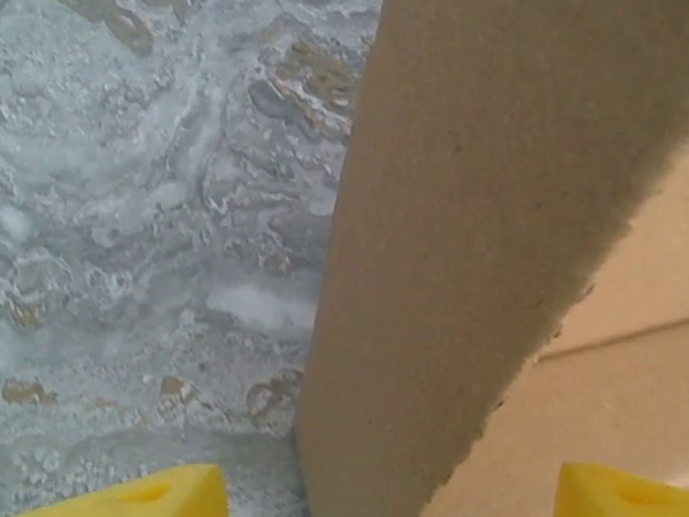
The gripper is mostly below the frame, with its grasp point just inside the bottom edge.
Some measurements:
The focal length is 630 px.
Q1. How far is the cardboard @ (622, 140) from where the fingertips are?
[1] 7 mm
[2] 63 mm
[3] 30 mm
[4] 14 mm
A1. [2] 63 mm

